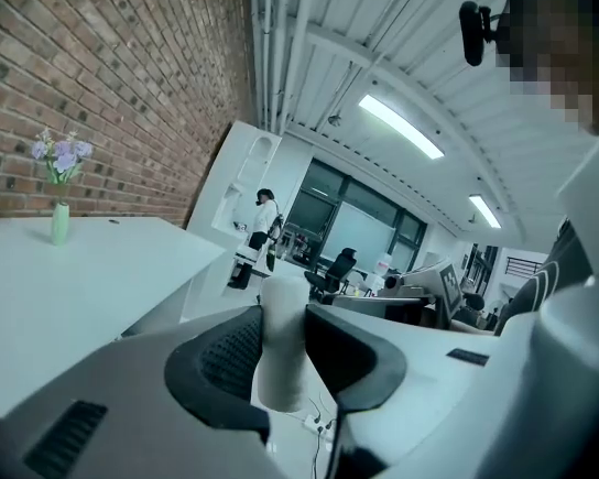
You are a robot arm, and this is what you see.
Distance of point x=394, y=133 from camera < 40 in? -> No
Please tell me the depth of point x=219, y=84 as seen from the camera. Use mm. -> 959
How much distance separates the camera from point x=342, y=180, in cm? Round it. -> 364
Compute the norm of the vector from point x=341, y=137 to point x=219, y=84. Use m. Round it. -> 2.48
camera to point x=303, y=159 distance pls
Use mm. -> 3100
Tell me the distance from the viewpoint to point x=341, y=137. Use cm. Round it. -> 283
